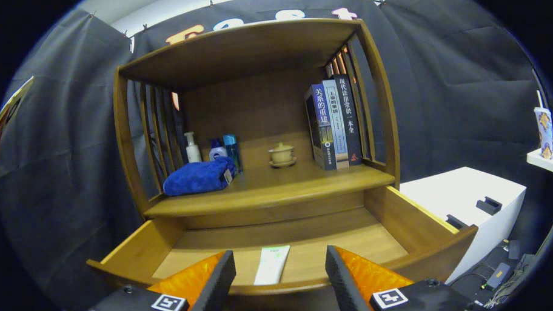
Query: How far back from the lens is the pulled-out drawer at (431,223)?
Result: 20 cm.
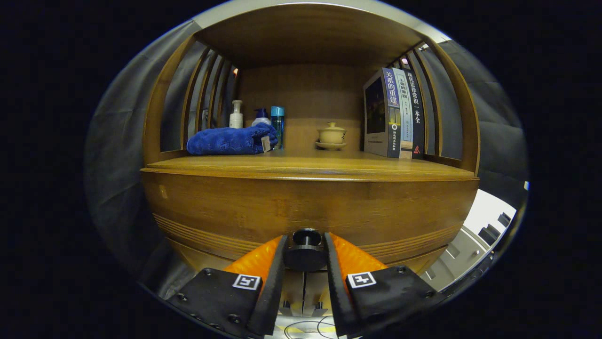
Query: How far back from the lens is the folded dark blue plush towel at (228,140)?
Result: 26 cm.
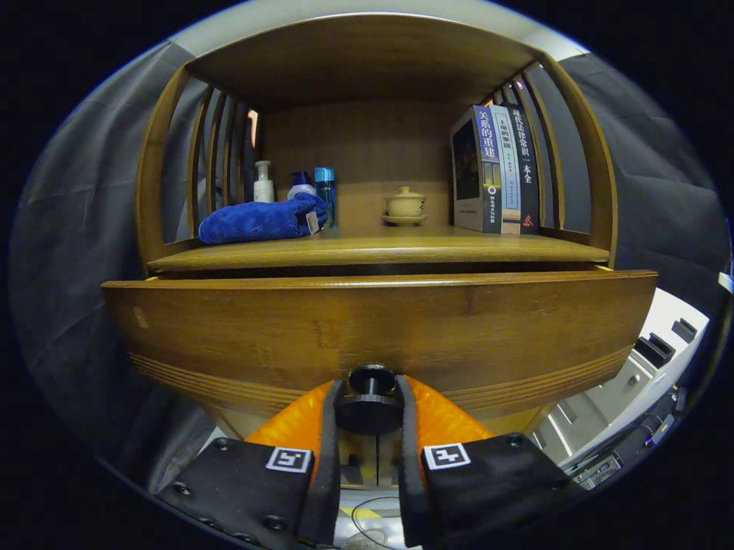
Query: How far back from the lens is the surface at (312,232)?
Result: 38 cm.
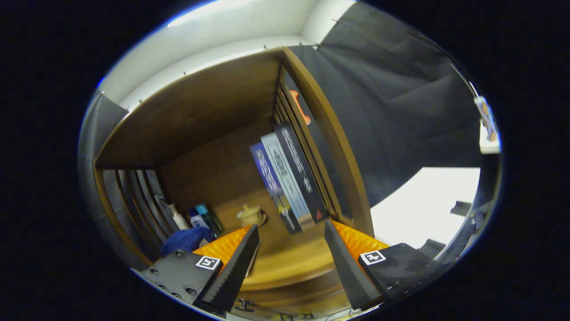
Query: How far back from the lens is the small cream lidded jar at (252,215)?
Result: 39 cm.
